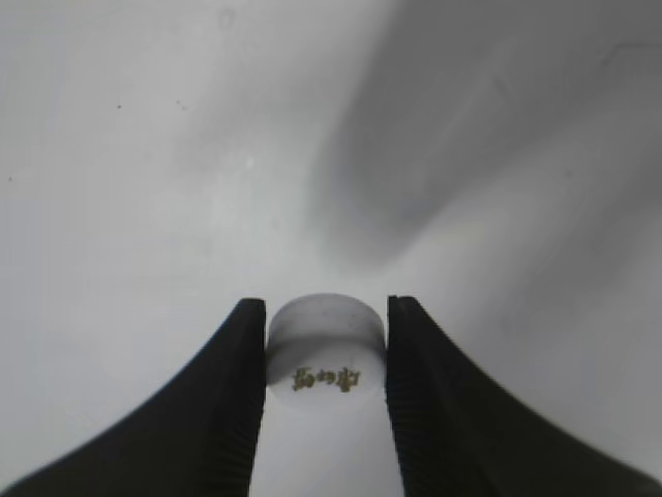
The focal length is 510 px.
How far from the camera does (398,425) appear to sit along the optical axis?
104 mm

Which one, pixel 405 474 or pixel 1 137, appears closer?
pixel 405 474

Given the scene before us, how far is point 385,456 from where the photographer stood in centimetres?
20.2

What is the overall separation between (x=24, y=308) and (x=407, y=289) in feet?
0.45

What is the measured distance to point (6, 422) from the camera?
21.4 centimetres

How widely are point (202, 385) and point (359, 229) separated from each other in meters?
0.08

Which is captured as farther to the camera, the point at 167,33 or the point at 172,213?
the point at 172,213

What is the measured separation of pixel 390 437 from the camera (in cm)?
20.1

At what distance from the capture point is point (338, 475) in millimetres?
210

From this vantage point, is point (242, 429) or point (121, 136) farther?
point (121, 136)

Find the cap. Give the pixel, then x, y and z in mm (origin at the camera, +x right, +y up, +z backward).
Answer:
(324, 357), at (-2, -28, -113)

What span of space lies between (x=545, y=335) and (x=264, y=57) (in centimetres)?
12.3

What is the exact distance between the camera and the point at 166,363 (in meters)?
0.19

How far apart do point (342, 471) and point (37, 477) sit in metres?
0.17

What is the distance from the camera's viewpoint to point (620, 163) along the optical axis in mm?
139

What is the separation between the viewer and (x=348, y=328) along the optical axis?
0.11 meters

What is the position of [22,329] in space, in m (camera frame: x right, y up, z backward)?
(-0.115, -0.037, -0.190)

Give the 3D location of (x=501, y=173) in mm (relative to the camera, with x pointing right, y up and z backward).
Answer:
(48, 16, -144)
